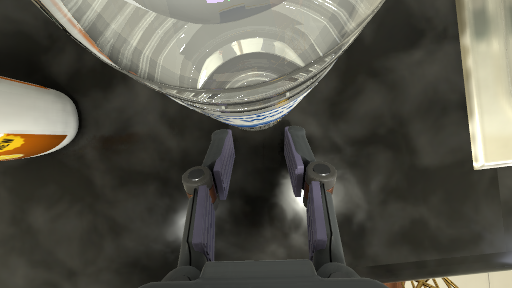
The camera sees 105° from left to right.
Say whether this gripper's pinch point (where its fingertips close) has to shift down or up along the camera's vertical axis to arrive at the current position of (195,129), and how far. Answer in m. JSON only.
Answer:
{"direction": "up", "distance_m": 0.019}

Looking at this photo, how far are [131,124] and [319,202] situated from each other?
163mm

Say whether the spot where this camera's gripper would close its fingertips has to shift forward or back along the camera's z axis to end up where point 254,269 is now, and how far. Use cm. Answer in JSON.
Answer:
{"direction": "back", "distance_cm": 8.0}

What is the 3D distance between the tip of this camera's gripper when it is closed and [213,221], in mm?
53

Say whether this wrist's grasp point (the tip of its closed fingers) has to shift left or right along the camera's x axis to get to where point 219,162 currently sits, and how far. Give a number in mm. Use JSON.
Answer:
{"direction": "left", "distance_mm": 22}

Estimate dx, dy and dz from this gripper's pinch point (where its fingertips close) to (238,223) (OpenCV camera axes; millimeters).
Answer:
(-17, 61, 32)

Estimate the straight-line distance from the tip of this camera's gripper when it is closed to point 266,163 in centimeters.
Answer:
3.2

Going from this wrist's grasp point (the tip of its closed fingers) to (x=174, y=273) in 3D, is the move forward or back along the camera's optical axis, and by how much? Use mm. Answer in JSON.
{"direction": "back", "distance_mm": 72}

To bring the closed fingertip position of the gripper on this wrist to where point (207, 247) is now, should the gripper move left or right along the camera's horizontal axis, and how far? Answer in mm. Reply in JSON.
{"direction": "left", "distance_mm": 21}

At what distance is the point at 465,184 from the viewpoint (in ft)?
0.53

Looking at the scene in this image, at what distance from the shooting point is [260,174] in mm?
167

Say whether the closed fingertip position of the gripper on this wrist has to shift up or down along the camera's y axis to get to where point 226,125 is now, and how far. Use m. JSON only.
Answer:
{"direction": "up", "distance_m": 0.022}

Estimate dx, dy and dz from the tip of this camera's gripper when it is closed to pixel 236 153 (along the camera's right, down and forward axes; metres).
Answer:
(-0.018, 0.002, 0.031)

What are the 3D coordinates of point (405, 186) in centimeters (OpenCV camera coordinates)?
(12.2, 3.5, 16.3)

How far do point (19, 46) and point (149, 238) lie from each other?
19.9 centimetres

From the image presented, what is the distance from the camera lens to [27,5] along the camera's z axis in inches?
6.70

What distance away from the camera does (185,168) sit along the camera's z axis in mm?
169

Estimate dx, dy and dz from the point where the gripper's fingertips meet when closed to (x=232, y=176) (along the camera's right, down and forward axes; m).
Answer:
(-0.022, 0.021, 0.031)

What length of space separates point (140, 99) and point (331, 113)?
0.16 m

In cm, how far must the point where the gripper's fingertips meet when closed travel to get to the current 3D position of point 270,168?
3.5
